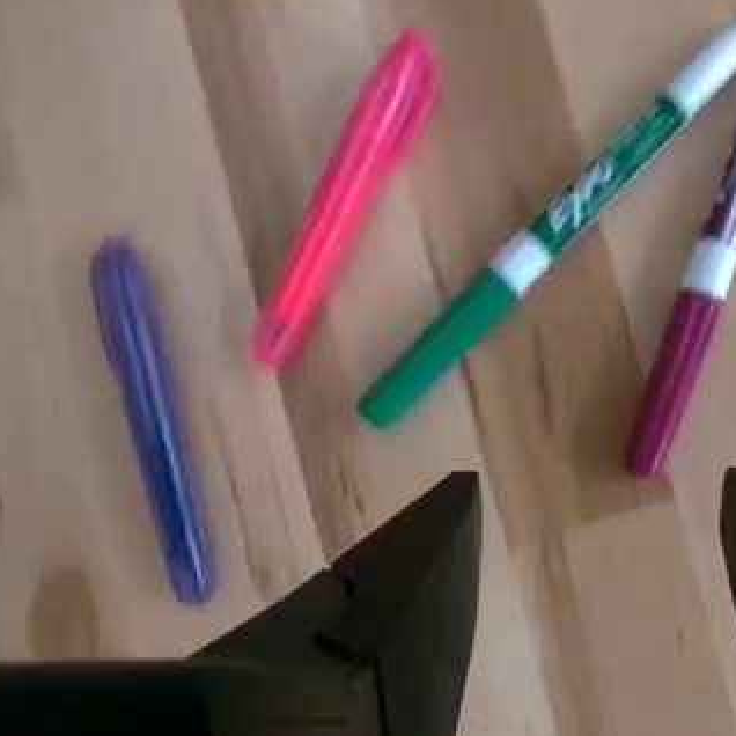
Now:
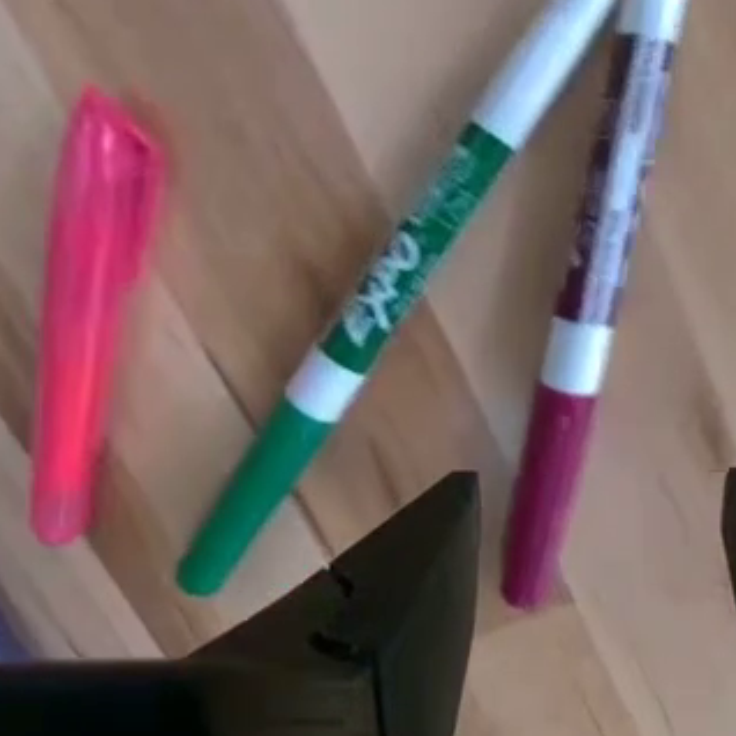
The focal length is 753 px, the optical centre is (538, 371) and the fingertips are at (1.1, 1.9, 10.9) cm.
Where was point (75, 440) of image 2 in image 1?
[312, 279]
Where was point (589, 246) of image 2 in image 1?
[731, 188]
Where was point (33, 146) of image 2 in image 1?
[344, 76]
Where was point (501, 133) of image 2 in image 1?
[682, 103]
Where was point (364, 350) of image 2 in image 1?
[558, 237]
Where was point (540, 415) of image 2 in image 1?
[677, 315]
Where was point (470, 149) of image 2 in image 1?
[661, 108]
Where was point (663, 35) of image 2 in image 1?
out of view
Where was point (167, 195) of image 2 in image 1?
[428, 117]
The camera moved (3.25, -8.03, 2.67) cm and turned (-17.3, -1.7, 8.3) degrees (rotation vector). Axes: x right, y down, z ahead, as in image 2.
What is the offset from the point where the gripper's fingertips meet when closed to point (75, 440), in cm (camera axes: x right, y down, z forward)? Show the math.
In image 1: (312, 279)
Lens distortion: small
Without the rotation = (312, 279) rotated by (17.3, 1.7, -8.3) degrees = (290, 71)
Shift in y = 71 - 440 = -369 px
Pixels from centre = 71 - 371 = -300 px
Depth = (focal length × move down - pixels from centre × move ahead) / shift = (753 × (-8.03) - (-300) × 2.67) / (-369) = (-6046.59 - (-801)) / (-369) = -5245.59 / (-369) = 14.2 cm
Right of the camera = (x - centre x) × depth / focal length = (75 - 538) × 14.2 / 753 = -8.7 cm
Down from the camera = (y - centre y) × depth / focal length = (440 - 371) × 14.2 / 753 = 1.3 cm
From the fingertips = (right, down, depth) - fingertips = (-8.7, 1.3, 14.2) - (1.1, 1.9, 10.9) = (-9.8, -0.6, 3.3) cm
Between the fingers? no
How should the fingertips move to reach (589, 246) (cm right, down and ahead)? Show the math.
In image 1: (731, 188)
Lens distortion: small
Without the rotation = (731, 188) rotated by (17.3, 1.7, -8.3) degrees = (733, -117)
Shift in y = -117 - 246 = -363 px
Pixels from centre = -117 - 371 = -488 px
Depth = (focal length × move down - pixels from centre × move ahead) / shift = (753 × (-8.03) - (-488) × 2.67) / (-363) = (-6046.59 - (-1302.96)) / (-363) = -4743.63 / (-363) = 13.1 cm
Right of the camera = (x - centre x) × depth / focal length = (589 - 538) × 13.1 / 753 = 0.9 cm
Down from the camera = (y - centre y) × depth / focal length = (246 - 371) × 13.1 / 753 = -2.2 cm
From the fingertips = (right, down, depth) - fingertips = (0.9, -2.2, 13.1) - (1.1, 1.9, 10.9) = (-0.2, -4.1, 2.2) cm
Between the fingers? no
